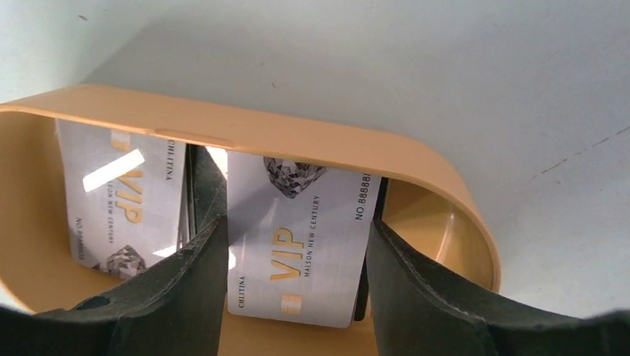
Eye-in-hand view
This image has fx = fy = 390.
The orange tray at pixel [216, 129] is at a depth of 12 cm.
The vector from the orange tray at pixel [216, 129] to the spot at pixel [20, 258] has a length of 12 cm.
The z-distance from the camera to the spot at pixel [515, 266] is 16 cm.
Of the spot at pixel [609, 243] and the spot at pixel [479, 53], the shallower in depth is the spot at pixel [479, 53].
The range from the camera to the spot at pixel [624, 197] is 14 cm.
